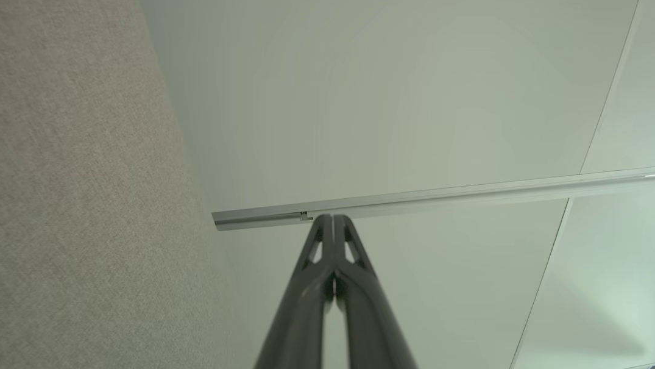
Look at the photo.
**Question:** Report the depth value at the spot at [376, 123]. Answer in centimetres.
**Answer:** 71.5 cm.

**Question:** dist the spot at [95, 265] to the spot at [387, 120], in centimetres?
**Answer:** 63.0 cm.

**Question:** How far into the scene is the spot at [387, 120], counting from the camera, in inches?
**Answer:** 28.1 in.

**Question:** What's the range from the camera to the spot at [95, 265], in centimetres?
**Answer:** 20.1 cm.

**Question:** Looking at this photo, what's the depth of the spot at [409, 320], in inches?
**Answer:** 40.9 in.

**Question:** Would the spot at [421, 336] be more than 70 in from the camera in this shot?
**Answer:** No.

